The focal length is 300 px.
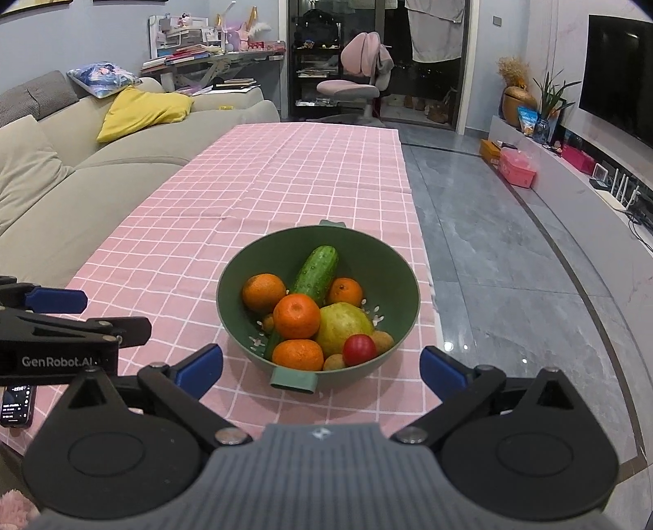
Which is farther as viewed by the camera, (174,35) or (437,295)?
(174,35)

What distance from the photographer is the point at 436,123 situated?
9.308 feet

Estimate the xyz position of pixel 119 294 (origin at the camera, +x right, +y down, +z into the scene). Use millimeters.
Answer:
(-301, 40, 372)

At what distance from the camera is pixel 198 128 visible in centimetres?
103.9

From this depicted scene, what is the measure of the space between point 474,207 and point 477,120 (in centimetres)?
166.0

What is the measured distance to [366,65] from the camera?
6.291ft

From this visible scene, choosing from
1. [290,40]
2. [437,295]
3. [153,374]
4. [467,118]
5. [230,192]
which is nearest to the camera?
[153,374]

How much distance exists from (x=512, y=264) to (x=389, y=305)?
101.1 cm

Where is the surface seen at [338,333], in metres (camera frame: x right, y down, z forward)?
(0.011, 0.060, 0.266)

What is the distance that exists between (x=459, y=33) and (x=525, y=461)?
3.57 metres

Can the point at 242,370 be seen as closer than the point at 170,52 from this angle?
Yes

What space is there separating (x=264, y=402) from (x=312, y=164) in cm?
58.6

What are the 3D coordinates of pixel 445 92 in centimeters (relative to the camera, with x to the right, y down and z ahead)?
(143.6, -210.6, 309.3)

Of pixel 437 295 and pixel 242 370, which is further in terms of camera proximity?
pixel 437 295

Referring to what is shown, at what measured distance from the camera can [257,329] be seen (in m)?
0.31

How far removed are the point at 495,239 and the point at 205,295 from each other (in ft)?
4.09

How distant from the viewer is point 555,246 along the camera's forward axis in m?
1.18

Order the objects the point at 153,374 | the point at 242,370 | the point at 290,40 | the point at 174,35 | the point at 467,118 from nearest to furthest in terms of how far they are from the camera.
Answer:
the point at 153,374, the point at 242,370, the point at 174,35, the point at 290,40, the point at 467,118

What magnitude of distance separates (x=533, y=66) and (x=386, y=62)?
1.29 meters

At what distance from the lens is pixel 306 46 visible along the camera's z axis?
6.931ft

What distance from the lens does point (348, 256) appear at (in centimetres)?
36.0

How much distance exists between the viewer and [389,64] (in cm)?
185.5

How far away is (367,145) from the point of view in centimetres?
85.2
